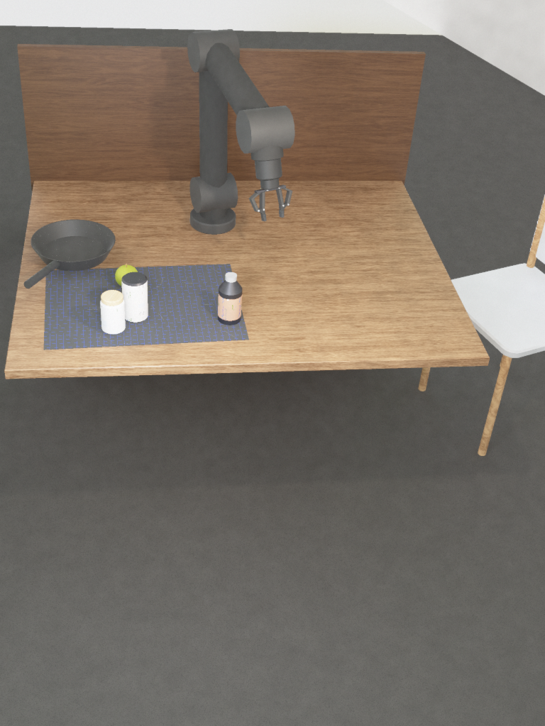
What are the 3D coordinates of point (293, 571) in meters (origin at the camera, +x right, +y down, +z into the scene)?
(0.062, 0.624, 2.842)

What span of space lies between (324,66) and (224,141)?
0.47 metres

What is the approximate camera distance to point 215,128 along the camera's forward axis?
2743 mm

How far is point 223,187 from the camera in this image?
9.352 ft

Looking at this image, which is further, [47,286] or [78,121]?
[78,121]

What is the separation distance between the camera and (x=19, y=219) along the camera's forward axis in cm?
438.0

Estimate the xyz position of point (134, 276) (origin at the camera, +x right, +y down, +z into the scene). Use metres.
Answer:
(-0.358, -0.224, 2.469)

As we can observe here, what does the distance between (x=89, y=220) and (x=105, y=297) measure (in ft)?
1.66

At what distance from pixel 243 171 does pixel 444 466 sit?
1.21 metres

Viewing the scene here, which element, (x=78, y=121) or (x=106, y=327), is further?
(x=78, y=121)

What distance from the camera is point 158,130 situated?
3055 mm

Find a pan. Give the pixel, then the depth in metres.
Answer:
(70, 247), 2.789 metres

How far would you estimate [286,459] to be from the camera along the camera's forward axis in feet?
10.59

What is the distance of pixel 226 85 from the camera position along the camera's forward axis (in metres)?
2.50

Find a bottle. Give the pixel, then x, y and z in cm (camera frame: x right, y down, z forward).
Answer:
(230, 300), at (-11.0, -16.2, 248.7)

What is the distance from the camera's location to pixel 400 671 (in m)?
2.59

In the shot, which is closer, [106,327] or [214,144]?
[106,327]

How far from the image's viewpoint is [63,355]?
7.834 feet

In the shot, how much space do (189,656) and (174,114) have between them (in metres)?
1.65
